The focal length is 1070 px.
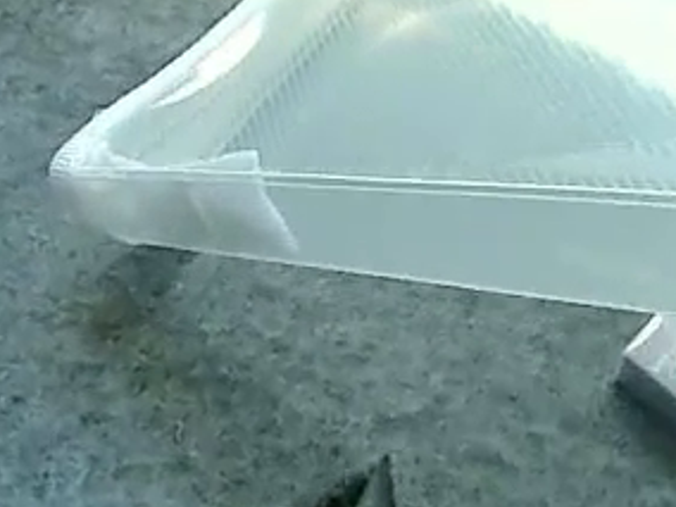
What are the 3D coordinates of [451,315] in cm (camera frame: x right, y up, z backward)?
(2.7, -1.5, -25.3)

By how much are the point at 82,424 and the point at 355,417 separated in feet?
0.199

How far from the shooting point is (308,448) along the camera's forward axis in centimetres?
23.7

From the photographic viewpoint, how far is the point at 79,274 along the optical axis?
263mm

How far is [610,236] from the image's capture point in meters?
0.175

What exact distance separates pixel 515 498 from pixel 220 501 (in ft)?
0.210

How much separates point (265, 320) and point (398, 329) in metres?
0.031

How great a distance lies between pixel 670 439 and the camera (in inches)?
9.20

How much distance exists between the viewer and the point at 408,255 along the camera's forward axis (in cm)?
19.8

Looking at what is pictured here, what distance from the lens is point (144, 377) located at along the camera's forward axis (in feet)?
0.812

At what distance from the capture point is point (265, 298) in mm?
257

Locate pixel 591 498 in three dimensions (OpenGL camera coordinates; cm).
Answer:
(5.5, -5.3, -22.8)

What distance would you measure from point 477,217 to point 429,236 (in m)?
0.011

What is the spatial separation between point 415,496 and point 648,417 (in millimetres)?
56

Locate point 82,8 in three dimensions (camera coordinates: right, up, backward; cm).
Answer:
(-7.0, 6.7, -30.8)

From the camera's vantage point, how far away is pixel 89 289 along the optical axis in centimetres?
26.1

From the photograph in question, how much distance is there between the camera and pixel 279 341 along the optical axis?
25.1cm
